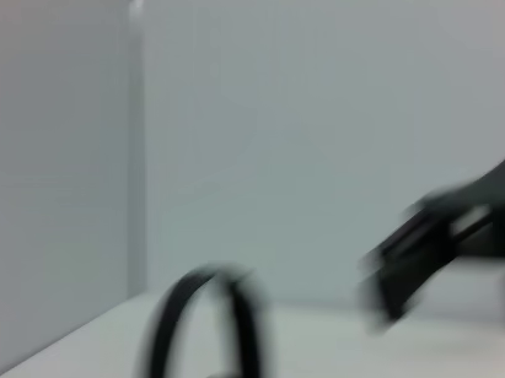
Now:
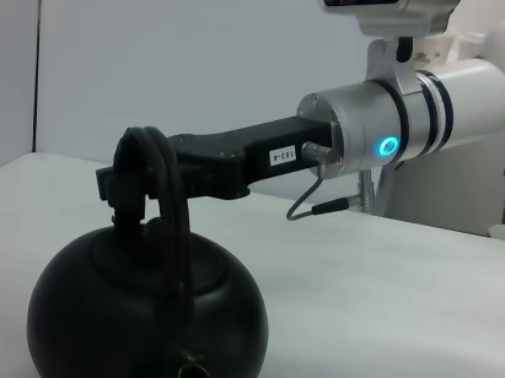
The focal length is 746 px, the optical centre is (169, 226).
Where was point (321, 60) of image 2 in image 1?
[430, 164]
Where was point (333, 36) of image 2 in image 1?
[439, 137]
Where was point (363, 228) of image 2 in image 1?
out of view
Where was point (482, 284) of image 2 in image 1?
out of view
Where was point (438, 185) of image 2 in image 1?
out of view
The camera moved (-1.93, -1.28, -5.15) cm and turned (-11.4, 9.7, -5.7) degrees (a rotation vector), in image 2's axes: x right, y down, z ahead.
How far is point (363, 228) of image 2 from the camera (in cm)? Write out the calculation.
Same point in image 1: out of view, so can't triangulate
Estimated depth ≈ 76.5 cm
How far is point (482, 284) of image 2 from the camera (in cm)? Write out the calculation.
Same point in image 1: out of view, so can't triangulate
Estimated depth ≈ 66.4 cm
